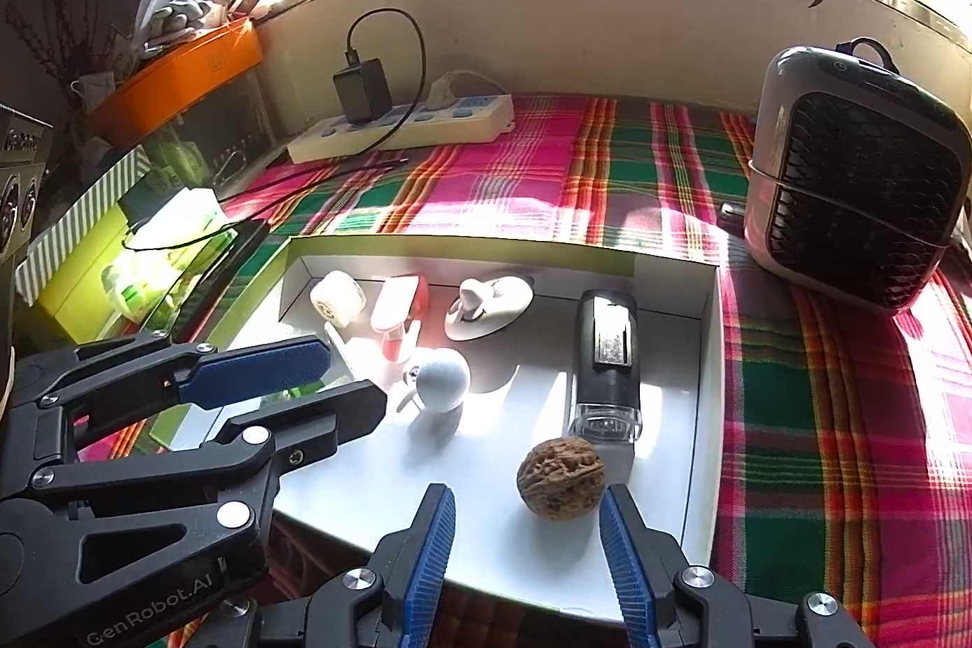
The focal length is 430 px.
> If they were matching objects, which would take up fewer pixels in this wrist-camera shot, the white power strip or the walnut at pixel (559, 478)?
The white power strip
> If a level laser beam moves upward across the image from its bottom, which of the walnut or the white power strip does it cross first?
The walnut
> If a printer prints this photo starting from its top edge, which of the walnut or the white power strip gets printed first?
The white power strip
